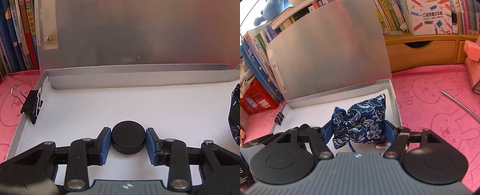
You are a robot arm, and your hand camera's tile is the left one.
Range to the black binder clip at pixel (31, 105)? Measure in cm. 16.3 cm
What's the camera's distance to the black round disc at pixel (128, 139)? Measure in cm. 15.7 cm
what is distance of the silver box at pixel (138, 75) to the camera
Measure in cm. 21.3 cm
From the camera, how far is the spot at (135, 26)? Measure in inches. 8.2 in
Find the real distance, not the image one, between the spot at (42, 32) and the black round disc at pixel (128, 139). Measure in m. 0.166 m
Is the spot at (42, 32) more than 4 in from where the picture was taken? yes
